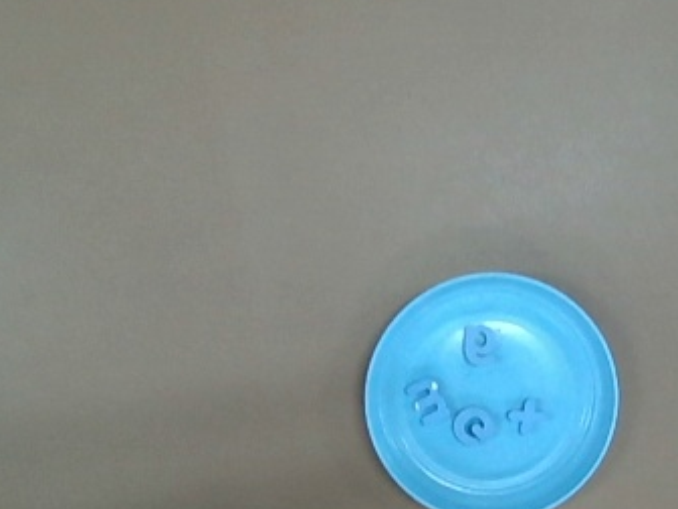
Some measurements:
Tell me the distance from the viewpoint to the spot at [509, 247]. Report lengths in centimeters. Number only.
61.2
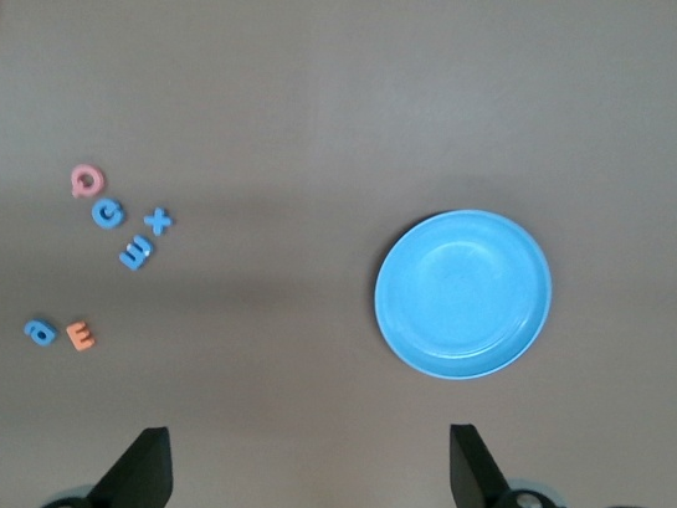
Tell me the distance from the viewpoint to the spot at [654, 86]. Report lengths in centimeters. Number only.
51.0
